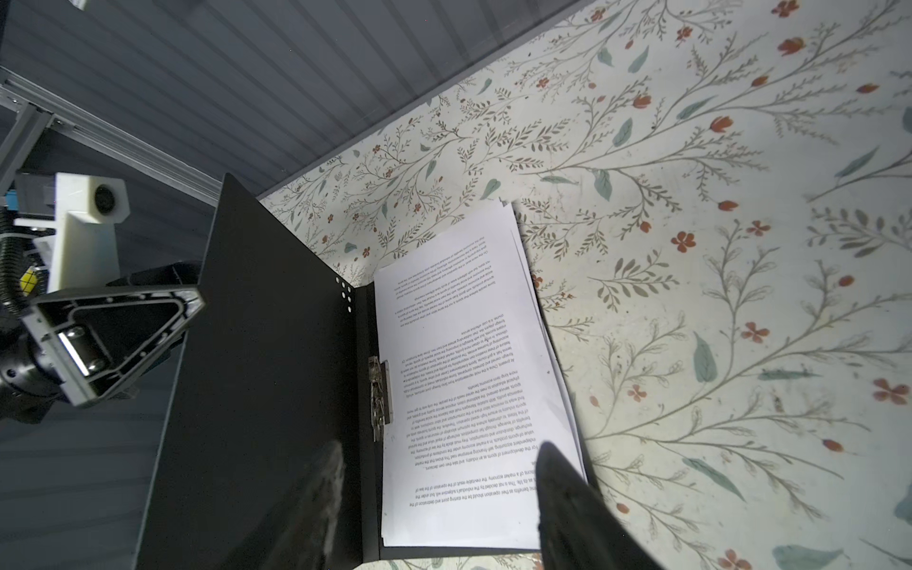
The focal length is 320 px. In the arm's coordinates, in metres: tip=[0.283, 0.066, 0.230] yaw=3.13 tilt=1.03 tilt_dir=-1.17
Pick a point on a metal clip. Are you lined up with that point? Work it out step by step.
Metal clip: at (379, 394)
Spot straight below the gripper: (586, 444)
Offset right in the image ≈ -0.230 m
Offset up in the image ≈ 0.051 m
Image right, in the arm's axes = (cos(yaw), sin(yaw)) = (cos(3.13), sin(3.13)) = (-1.000, 0.012)
Image up, in the arm's axes = (-sin(yaw), cos(yaw)) = (-0.012, -1.000)
Move = offset right * image right + offset up * image up = -0.230 * (-1.000, 0.012) + 0.051 * (-0.012, -1.000) = (0.229, -0.054) m
Target = tip + move = (0.283, 0.066) + (0.229, -0.054) = (0.512, 0.012) m
Length of the move = sqrt(0.229^2 + (-0.054)^2) = 0.235 m
Lined up (within 0.02 m)? 0.235 >= 0.02, so no
